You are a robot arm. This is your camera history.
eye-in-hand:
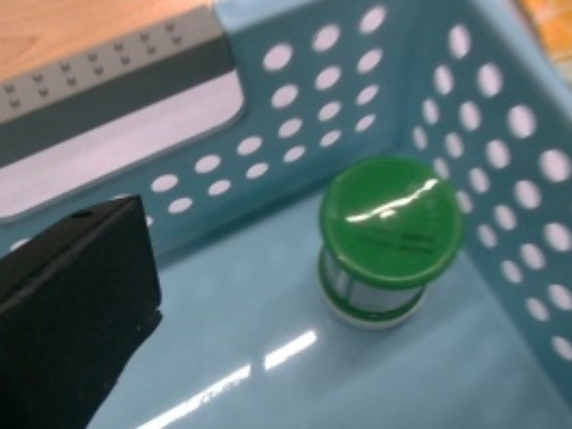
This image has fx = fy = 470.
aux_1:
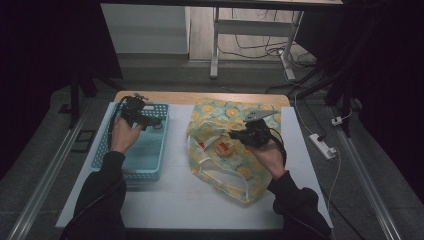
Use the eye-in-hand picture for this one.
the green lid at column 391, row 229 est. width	38 millimeters
